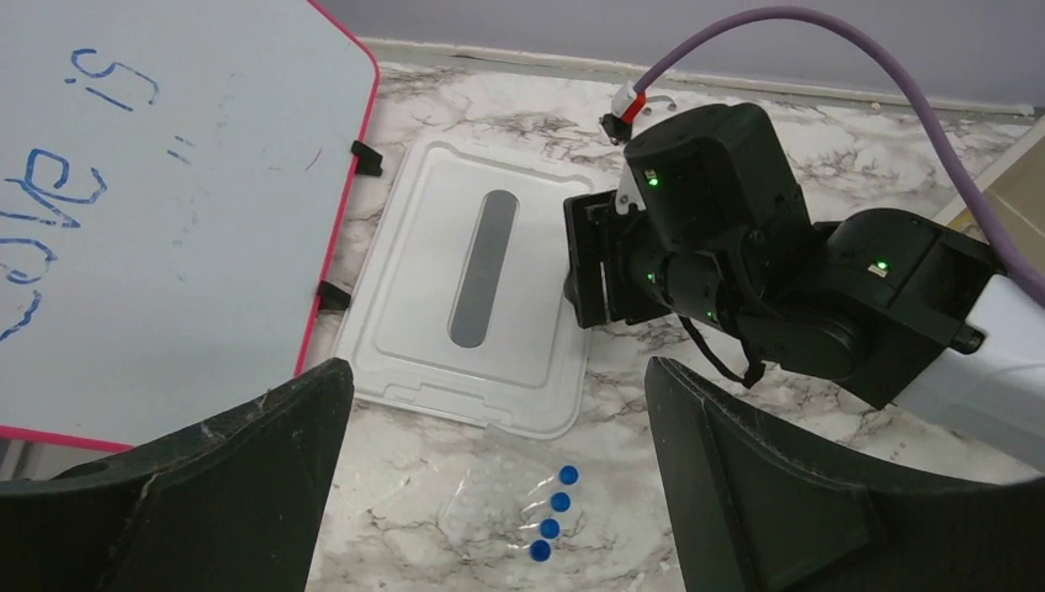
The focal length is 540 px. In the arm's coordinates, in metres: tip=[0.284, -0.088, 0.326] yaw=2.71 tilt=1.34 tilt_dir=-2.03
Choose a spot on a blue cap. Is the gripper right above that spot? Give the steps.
Blue cap: at (539, 549)
Where the gripper would land: (458, 500)
Offset right in the image: about 0.065 m
Offset up in the image: about -0.035 m
Image right, in the arm's axes = (cos(yaw), sin(yaw)) = (cos(2.71), sin(2.71)) = (-0.908, 0.418)
Image up, in the arm's axes = (-sin(yaw), cos(yaw)) = (-0.418, -0.908)
Move = offset right * image right + offset up * image up = 0.065 * (-0.908, 0.418) + (-0.035) * (-0.418, -0.908) = (-0.044, 0.059) m
New position = tip + move = (0.284, -0.088) + (-0.044, 0.059) = (0.240, -0.029) m
Distance to move = sqrt((-0.044)^2 + 0.059^2) = 0.074 m
Lined up (within 0.02 m)? 0.074 >= 0.02, so no
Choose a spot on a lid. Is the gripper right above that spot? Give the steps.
Lid: at (462, 342)
Where the gripper would land: (458, 500)
Offset right in the image: about -0.004 m
Offset up in the image: about 0.128 m
Image right, in the arm's axes = (cos(yaw), sin(yaw)) = (cos(2.71), sin(2.71)) = (-0.908, 0.418)
Image up, in the arm's axes = (-sin(yaw), cos(yaw)) = (-0.418, -0.908)
Move = offset right * image right + offset up * image up = -0.004 * (-0.908, 0.418) + 0.128 * (-0.418, -0.908) = (-0.050, -0.118) m
New position = tip + move = (0.284, -0.088) + (-0.050, -0.118) = (0.234, -0.206) m
Distance to move = sqrt((-0.050)^2 + (-0.118)^2) = 0.128 m
Lined up (within 0.02 m)? 0.128 >= 0.02, so no
